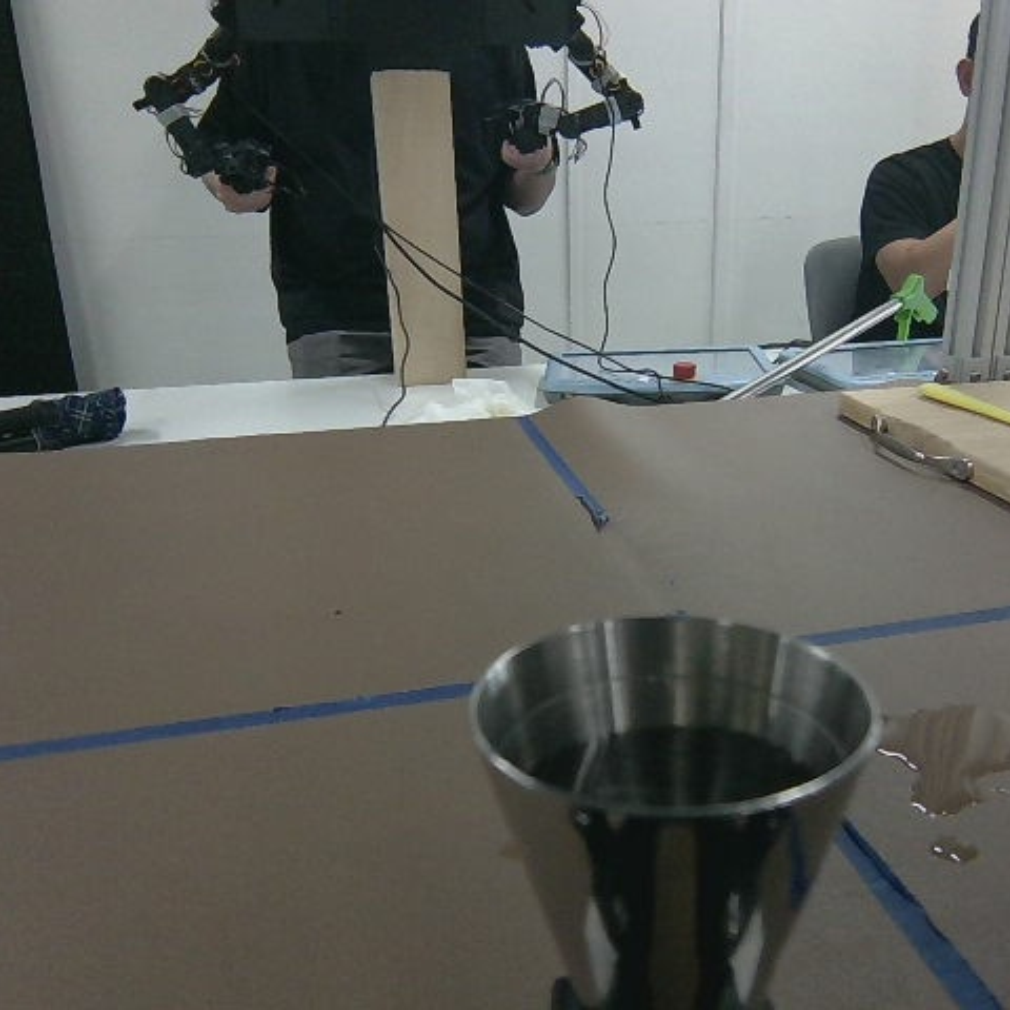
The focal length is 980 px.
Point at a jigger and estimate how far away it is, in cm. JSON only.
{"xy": [676, 758], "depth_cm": 19.7}
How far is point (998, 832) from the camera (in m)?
0.293
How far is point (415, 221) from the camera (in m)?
1.270
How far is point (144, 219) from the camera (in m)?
2.328
